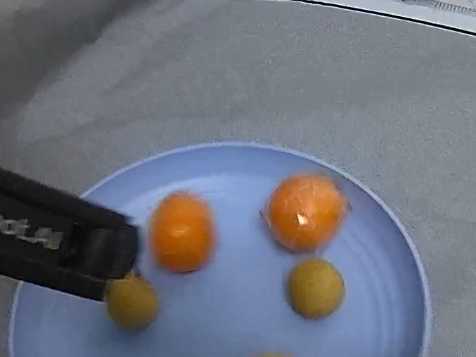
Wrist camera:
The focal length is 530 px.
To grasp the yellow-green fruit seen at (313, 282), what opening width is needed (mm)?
27 millimeters
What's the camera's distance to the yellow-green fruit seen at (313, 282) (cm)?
24.3 centimeters
